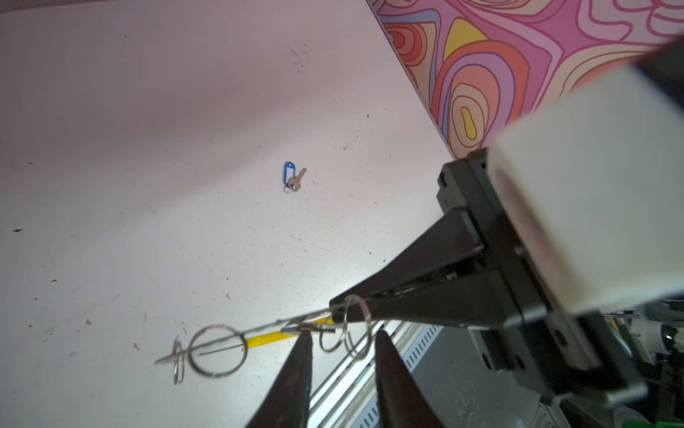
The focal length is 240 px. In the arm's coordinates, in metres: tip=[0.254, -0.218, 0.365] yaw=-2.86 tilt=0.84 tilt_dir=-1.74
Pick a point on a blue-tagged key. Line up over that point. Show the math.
Blue-tagged key: at (294, 181)
Spot straight below the gripper: (249, 297)
Offset right in the image ≈ 0.065 m
Offset up in the image ≈ 0.203 m
Image right, in the arm's axes = (cos(yaw), sin(yaw)) = (cos(-2.86), sin(-2.86)) = (-0.961, -0.278)
Image up, in the arm's axes = (-sin(yaw), cos(yaw)) = (0.278, -0.961)
Move = offset right × image right + offset up × image up = 0.065 × (-0.961, -0.278) + 0.203 × (0.278, -0.961) = (-0.006, -0.213) m
New position = tip + move = (0.254, -0.218) + (-0.006, -0.213) = (0.248, -0.431) m
Distance to move = √((-0.006)² + (-0.213)²) = 0.213 m
Lined up before the move (within 0.02 m)? 0.213 ≥ 0.02, so no
